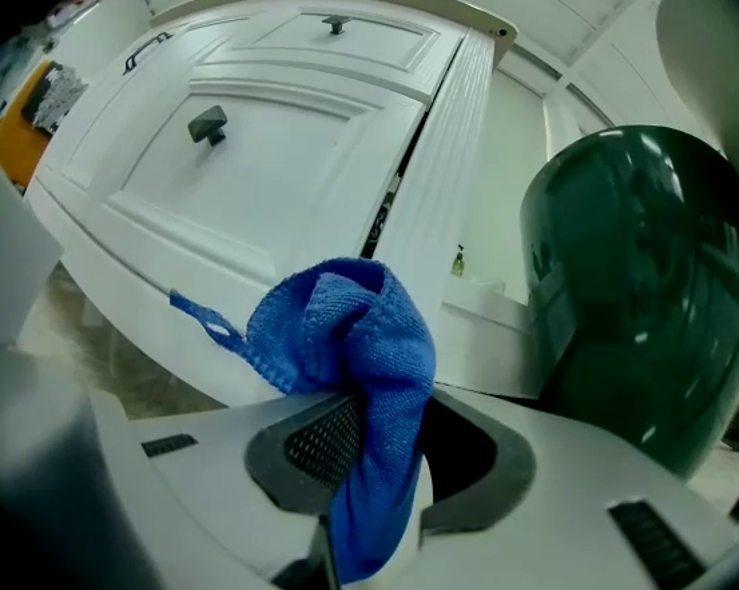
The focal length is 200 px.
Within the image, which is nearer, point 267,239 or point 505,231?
point 267,239

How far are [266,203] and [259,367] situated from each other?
101 millimetres

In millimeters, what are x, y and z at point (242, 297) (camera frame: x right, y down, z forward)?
(-73, 2, 109)

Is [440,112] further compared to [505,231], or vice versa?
[505,231]

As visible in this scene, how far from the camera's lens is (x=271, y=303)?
10.8cm

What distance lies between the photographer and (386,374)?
84 millimetres

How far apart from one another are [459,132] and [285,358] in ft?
0.675

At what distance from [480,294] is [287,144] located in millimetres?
673

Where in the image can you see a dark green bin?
(647, 297)

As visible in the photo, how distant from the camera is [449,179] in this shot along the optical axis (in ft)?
0.402

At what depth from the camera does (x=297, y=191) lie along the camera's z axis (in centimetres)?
12.0

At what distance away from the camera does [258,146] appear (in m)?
0.122

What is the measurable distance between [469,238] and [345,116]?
34.67 inches

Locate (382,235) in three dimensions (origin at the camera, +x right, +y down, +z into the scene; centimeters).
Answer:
(0.8, -3.5, 11.7)

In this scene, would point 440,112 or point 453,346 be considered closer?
point 440,112

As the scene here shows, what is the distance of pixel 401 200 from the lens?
0.391 feet

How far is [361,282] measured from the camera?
0.101 m

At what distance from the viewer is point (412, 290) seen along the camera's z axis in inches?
4.58
